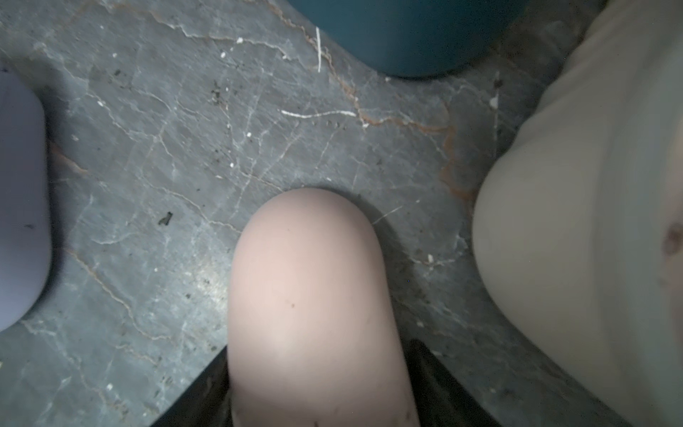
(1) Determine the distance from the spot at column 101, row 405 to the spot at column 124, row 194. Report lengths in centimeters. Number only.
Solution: 8.6
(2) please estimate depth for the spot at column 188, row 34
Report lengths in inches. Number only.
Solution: 4.3
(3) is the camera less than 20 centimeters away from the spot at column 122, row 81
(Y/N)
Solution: Y.
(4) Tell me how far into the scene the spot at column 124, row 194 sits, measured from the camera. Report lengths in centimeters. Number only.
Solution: 10.8
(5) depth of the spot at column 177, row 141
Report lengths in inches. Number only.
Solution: 4.2
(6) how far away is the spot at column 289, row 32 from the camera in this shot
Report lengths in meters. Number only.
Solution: 0.107
